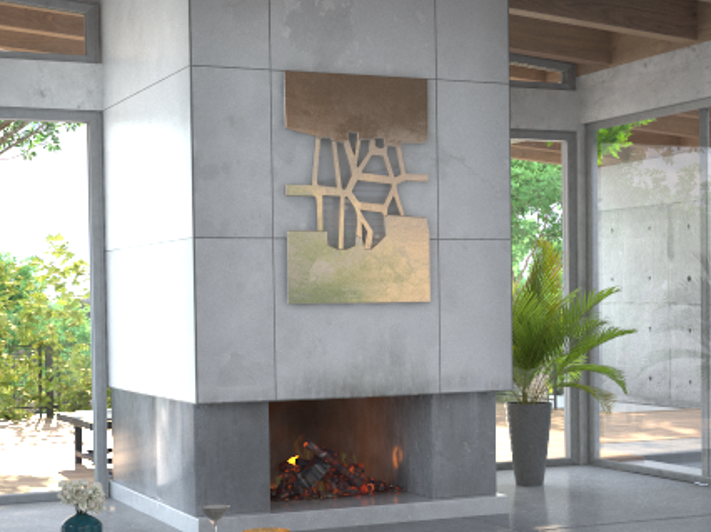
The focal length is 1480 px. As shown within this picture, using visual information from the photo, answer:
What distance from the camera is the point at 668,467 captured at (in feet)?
35.4

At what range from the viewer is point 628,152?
445 inches

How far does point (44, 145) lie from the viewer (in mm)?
10275

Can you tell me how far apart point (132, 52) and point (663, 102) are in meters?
3.85

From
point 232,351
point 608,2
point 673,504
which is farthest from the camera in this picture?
point 608,2

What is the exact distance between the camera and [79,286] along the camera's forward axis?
10.3m

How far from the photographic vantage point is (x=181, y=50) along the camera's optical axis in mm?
8614

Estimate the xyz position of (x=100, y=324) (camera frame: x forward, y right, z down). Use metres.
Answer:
(10.34, -1.76, 0.41)

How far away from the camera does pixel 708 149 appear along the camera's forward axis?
1037cm

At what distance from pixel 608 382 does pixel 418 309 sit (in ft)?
10.2

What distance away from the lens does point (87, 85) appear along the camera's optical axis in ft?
33.9

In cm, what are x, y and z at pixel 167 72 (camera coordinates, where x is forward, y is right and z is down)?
(888, -110, -114)

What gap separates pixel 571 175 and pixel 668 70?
1420 mm

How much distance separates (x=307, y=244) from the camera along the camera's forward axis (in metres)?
8.65

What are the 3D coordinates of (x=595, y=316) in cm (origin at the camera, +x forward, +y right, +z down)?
(1092, 178, 37)

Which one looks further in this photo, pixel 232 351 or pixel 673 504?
pixel 673 504

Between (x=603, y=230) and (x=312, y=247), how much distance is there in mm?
3695

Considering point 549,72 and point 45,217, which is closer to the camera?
point 45,217

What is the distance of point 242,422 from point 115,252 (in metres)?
2.01

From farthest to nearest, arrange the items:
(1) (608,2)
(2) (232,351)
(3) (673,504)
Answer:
(1) (608,2) → (3) (673,504) → (2) (232,351)

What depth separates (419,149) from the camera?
8995mm

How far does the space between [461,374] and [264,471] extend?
4.45 feet

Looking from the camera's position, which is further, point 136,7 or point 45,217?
point 45,217
